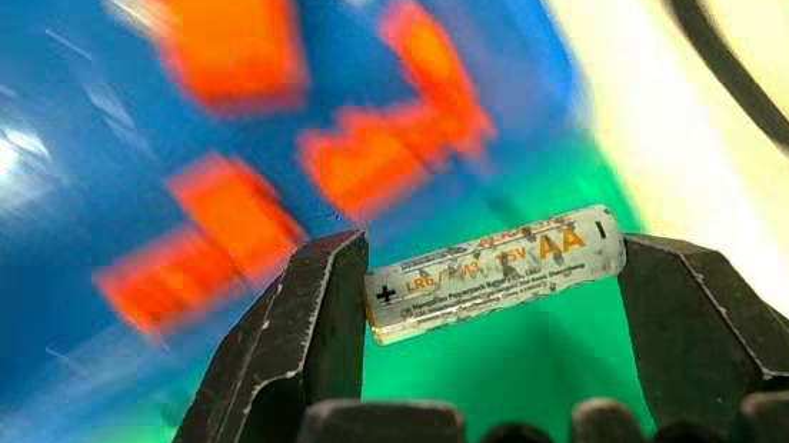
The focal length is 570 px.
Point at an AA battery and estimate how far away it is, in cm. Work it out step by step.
Position in the image: (493, 275)
Edge pixels: (365, 310), (624, 235)
Size in the image = sqrt((624 - 365)**2 + (310 - 235)**2) = 270 px
True size ~ 4.7 cm
Distance = focal length * true size / size in the image = 570 * 4.7 / 270 = 9.9 cm
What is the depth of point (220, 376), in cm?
6.3
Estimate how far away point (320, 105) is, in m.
0.176
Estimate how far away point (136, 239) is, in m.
0.164
